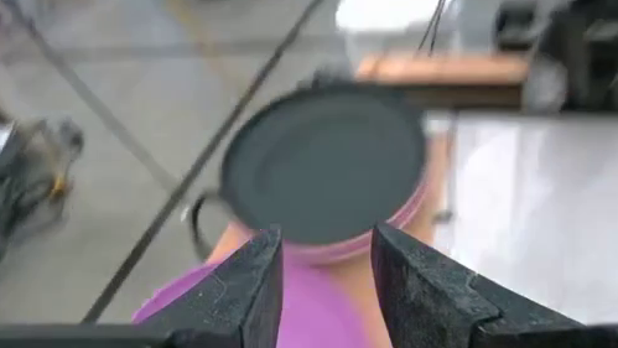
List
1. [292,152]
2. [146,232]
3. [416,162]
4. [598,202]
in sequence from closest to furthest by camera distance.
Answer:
[416,162], [292,152], [598,202], [146,232]

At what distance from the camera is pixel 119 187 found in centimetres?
211.1

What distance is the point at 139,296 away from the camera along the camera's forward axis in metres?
1.608

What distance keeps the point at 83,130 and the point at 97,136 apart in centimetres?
18.5

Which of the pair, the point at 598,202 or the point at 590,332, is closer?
the point at 590,332

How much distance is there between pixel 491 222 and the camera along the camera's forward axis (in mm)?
513

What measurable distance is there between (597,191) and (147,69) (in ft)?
9.794

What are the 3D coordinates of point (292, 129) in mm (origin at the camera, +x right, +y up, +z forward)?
(-17, 46, 411)

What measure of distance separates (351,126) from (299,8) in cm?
291.1

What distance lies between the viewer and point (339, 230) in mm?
318

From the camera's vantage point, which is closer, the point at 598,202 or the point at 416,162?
the point at 416,162

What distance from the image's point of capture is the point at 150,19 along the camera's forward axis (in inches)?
141.61

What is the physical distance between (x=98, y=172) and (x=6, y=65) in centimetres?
257.8

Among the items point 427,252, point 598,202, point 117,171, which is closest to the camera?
point 427,252

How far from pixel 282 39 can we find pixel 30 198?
6.043 feet

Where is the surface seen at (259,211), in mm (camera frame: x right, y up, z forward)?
(-45, -34, 362)

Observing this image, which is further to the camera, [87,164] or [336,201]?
[87,164]

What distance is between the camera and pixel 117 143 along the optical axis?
240.8cm

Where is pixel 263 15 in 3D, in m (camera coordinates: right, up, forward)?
(-0.359, 1.229, 3.102)

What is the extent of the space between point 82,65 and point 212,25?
3.824ft

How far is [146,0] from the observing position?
3.947m

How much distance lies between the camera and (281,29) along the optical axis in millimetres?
2868

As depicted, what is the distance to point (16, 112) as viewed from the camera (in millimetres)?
3024
